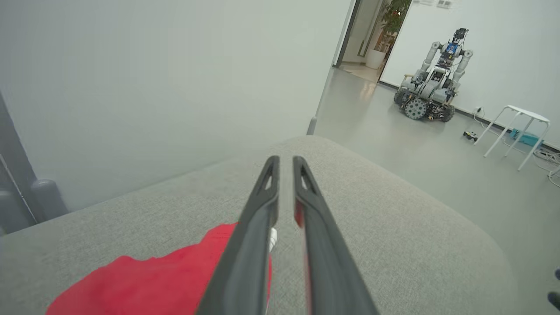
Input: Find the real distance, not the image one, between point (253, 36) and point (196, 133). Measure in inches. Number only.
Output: 12.8
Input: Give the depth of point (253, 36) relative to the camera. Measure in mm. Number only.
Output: 603
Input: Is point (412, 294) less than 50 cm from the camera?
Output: Yes.
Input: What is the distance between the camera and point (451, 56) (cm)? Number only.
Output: 240.6
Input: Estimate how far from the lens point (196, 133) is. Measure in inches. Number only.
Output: 25.0
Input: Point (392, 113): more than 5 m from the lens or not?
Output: No.
